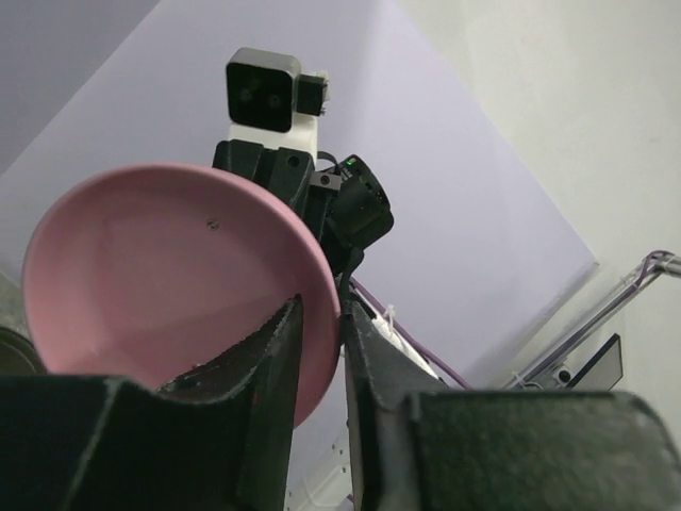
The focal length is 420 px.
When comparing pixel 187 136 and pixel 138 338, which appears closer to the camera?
pixel 138 338

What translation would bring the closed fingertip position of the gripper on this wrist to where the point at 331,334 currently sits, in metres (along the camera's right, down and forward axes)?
(0.003, 0.010, 0.002)

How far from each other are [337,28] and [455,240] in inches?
18.51

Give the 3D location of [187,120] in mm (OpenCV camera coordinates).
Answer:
(-284, -258, 779)

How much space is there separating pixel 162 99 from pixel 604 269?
3.226 feet

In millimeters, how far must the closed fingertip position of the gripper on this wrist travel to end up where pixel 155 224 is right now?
68

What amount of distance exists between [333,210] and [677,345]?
99.0 cm

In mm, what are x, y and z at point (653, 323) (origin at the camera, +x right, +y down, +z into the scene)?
(700, 144, 915)

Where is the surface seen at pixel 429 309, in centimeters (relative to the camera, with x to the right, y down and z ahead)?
(19.2, 10.8, 88.7)

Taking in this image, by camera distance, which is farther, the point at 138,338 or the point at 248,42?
the point at 248,42

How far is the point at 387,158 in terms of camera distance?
82.2 cm

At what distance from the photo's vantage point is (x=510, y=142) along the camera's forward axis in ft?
2.816

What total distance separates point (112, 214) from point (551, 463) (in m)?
0.157

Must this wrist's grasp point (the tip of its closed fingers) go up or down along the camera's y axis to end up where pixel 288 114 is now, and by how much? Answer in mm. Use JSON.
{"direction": "up", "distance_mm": 108}

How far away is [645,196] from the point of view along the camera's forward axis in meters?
0.907

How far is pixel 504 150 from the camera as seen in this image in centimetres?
84.0

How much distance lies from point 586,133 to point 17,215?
1.158 meters

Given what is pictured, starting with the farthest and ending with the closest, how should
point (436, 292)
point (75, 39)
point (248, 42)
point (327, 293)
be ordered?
point (436, 292) → point (248, 42) → point (75, 39) → point (327, 293)

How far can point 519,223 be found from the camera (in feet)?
2.849

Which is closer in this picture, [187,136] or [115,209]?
[115,209]

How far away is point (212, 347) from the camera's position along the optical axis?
16.4 cm

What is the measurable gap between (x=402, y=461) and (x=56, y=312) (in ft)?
0.544

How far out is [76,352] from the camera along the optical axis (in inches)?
6.13

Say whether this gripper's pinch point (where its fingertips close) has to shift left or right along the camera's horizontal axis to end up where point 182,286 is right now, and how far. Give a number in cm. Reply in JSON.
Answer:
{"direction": "left", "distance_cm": 5.4}

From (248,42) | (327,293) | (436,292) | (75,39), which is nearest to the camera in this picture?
(327,293)

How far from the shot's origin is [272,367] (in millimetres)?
85

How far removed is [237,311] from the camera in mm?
160
